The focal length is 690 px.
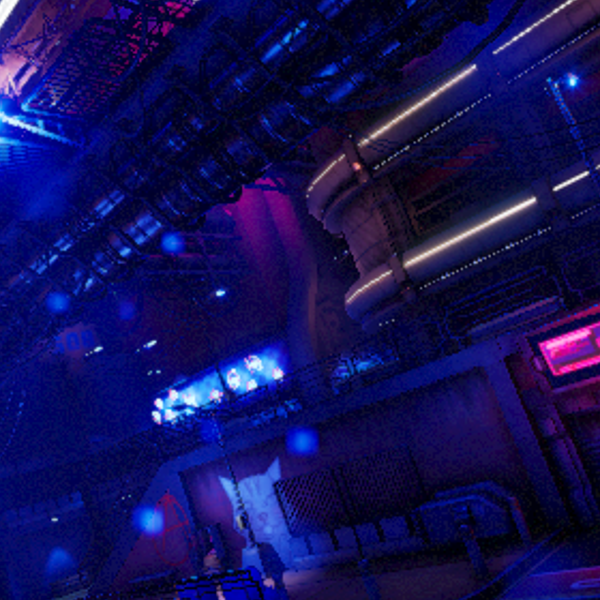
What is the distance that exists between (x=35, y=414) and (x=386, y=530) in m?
25.3

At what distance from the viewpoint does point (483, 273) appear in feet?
82.0

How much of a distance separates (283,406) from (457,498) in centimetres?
661

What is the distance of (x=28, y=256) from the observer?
20.4m

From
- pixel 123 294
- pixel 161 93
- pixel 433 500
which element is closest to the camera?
pixel 161 93

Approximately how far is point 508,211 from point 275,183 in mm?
15961

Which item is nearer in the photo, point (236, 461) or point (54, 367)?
point (236, 461)

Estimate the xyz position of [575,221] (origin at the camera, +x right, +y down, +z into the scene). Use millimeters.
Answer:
(7770, -2140, 22618)

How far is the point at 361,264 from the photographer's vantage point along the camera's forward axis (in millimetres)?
28309

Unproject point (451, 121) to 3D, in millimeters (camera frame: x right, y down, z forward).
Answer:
(4628, -5737, 24724)

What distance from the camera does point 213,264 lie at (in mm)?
37761

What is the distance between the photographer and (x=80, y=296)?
2053 centimetres

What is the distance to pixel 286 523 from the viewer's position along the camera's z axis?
21.7m

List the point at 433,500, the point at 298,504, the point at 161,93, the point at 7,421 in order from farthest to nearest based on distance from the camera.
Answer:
the point at 7,421 → the point at 298,504 → the point at 433,500 → the point at 161,93

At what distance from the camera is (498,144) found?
24848 millimetres

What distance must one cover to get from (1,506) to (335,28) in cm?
3263

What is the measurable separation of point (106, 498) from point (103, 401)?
6774 mm

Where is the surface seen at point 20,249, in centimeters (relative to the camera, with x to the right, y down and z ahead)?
(-862, -154, 1999)

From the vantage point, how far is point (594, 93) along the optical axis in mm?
23192

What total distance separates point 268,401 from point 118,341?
14316 millimetres

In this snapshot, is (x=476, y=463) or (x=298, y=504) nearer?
(x=476, y=463)

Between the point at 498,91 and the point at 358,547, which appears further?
the point at 498,91

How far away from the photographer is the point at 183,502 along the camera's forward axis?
24646 millimetres
